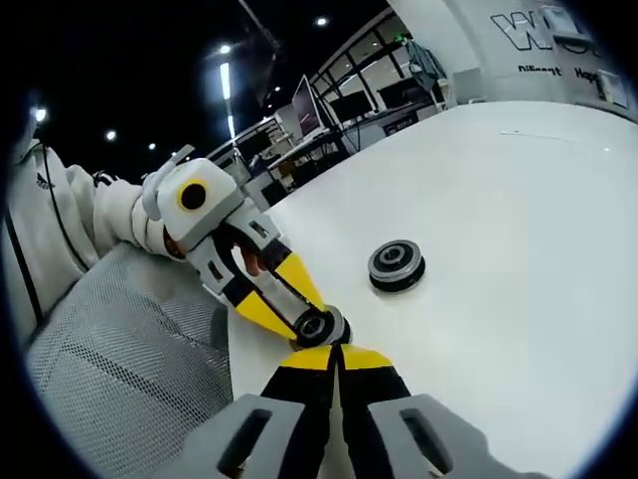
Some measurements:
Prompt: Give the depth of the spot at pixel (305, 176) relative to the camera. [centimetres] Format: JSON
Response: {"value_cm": 377.5}

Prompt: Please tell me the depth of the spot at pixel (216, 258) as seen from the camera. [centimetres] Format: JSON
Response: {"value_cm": 15.7}

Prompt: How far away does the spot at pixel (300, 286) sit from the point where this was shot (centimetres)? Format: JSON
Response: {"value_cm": 14.9}

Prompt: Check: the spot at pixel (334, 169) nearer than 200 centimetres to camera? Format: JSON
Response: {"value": true}

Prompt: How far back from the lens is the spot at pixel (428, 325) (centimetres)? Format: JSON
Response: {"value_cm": 11.1}

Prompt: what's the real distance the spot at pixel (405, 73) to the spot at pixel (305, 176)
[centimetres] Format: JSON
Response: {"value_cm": 261.5}

